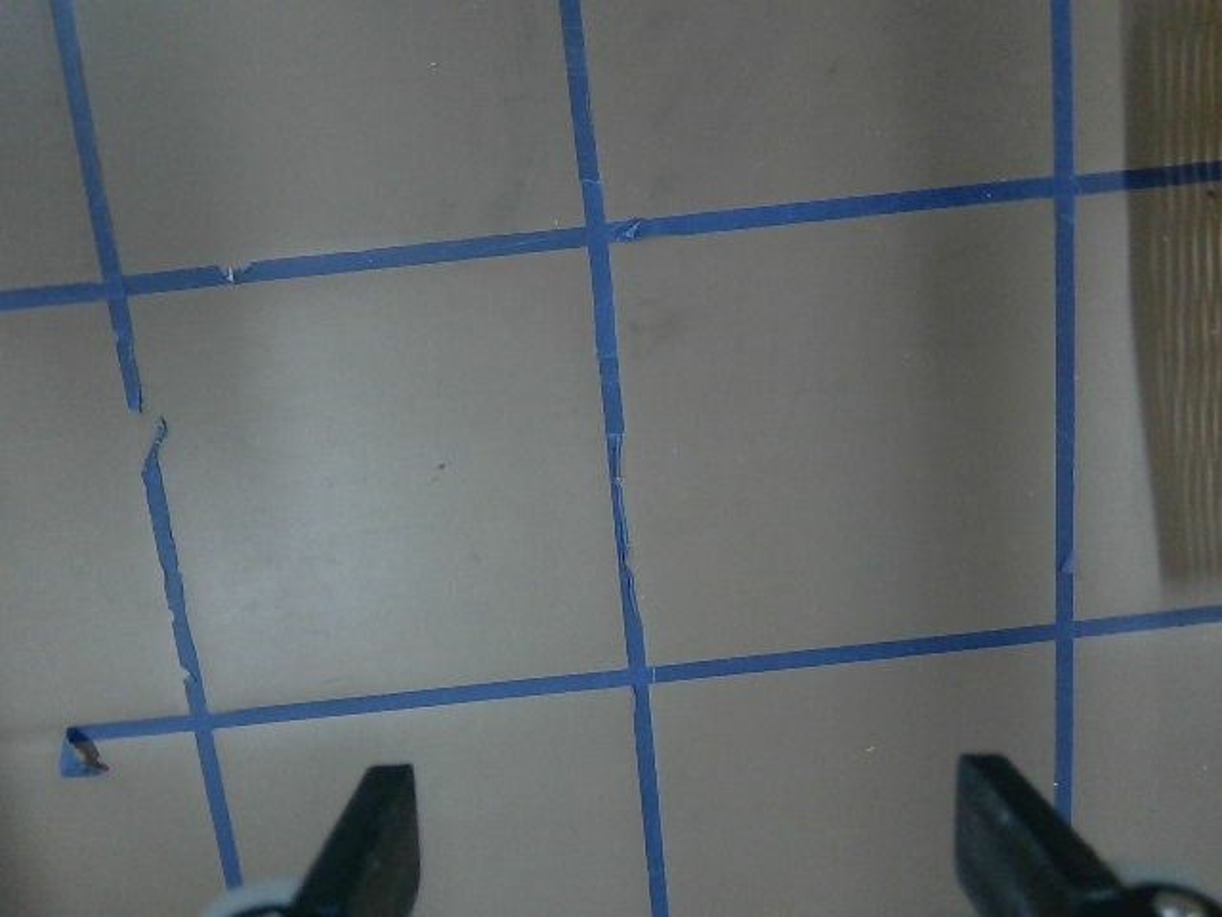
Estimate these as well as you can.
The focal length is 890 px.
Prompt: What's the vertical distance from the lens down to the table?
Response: 0.460 meters

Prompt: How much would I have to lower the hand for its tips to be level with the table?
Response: 0.315 meters

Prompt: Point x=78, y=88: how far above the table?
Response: 0.000 meters

